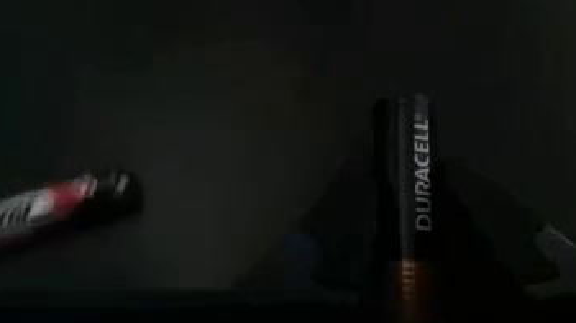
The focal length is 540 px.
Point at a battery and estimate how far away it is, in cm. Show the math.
Pixel: (94, 197)
Endpoints: (15, 196), (27, 240)
Span in the image = √((27 - 15)² + (240 - 196)²) = 46 px
Physical span ≈ 1.0 cm
Depth = focal length · physical span / span in the image = 540 · 1.0 / 46 = 11.7 cm
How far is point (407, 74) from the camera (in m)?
0.14
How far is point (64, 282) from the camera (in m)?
0.12
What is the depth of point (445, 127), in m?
0.14
